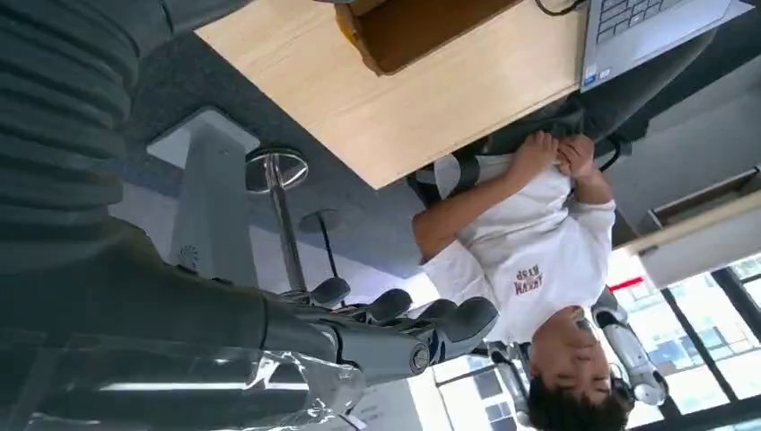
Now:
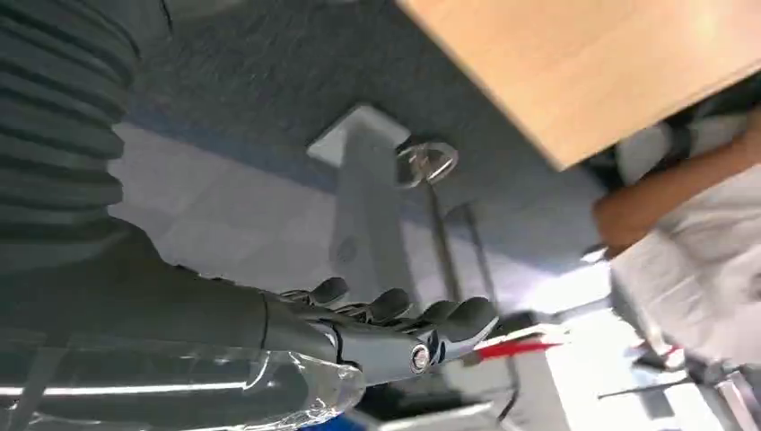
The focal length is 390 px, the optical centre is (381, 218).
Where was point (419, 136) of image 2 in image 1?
[270, 144]
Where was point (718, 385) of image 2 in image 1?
[512, 362]
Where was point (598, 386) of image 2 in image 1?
[436, 375]
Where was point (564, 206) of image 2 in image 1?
[408, 216]
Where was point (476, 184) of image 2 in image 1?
[328, 193]
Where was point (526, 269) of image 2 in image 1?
[378, 274]
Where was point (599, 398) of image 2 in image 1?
[438, 385]
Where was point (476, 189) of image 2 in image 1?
[329, 197]
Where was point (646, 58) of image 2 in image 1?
[424, 111]
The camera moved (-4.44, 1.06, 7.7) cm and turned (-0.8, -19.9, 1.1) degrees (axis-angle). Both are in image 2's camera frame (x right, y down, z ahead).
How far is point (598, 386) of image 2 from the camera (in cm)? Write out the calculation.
Same point in image 1: (436, 375)
Lens distortion: small
Corrected for the turn = (436, 375) rotated by (0.8, 19.9, -1.1) degrees = (590, 385)
Disparity in x = 590 - 598 = -8 px, too small to triangulate
Depth ~ 514.1 cm
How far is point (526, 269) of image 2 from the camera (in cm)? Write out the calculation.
Same point in image 1: (378, 274)
Lens distortion: small
Corrected for the turn = (378, 274) rotated by (0.8, 19.9, -1.1) degrees = (520, 270)
Disparity in x = 520 - 526 = -6 px, too small to triangulate
Depth ~ 366.3 cm
